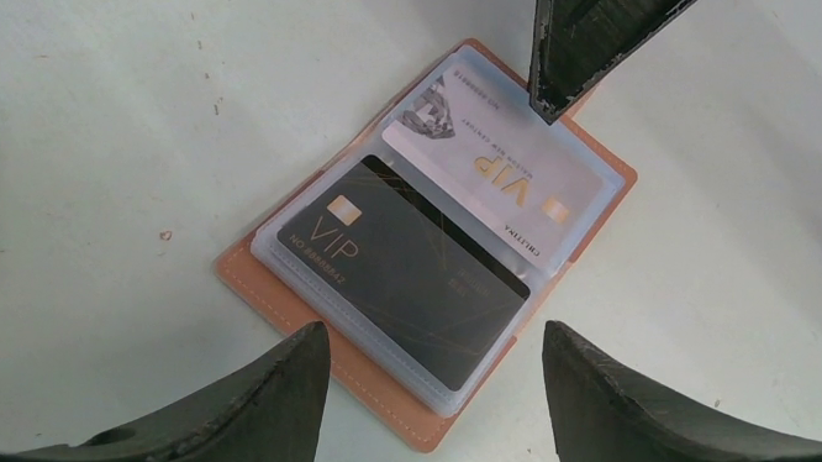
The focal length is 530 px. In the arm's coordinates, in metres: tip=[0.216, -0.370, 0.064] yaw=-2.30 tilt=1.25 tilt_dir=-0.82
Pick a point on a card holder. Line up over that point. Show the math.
Card holder: pixel (410, 418)
Where the gripper would land: (405, 361)
Gap right in the image: about 0.005 m
Gap up in the image: about -0.019 m
Image right, in the arm's axes = (cos(yaw), sin(yaw)) = (cos(-2.30), sin(-2.30)) = (-0.666, -0.746)
Image up, in the arm's axes = (-sin(yaw), cos(yaw)) = (0.746, -0.666)
Move = gap right * image right + gap up * image up = 0.005 * (-0.666, -0.746) + (-0.019) * (0.746, -0.666) = (-0.018, 0.009) m
Target = tip + move = (0.216, -0.370) + (-0.018, 0.009) = (0.198, -0.361) m
Length of the move = sqrt((-0.018)^2 + 0.009^2) = 0.02012 m
Lined up already (within 0.02 m)? 0.02012 >= 0.02, so no
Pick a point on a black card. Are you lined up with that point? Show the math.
Black card: pixel (374, 239)
Where the gripper would land: (405, 361)
Gap right in the image: about -0.012 m
Gap up in the image: about 0.045 m
Image right, in the arm's axes = (cos(yaw), sin(yaw)) = (cos(-2.30), sin(-2.30)) = (-0.666, -0.746)
Image up, in the arm's axes = (-sin(yaw), cos(yaw)) = (0.746, -0.666)
Move = gap right * image right + gap up * image up = -0.012 * (-0.666, -0.746) + 0.045 * (0.746, -0.666) = (0.042, -0.021) m
Target = tip + move = (0.216, -0.370) + (0.042, -0.021) = (0.258, -0.391) m
Length of the move = sqrt(0.042^2 + (-0.021)^2) = 0.047 m
Lined up (within 0.02 m)? 0.047 >= 0.02, so no
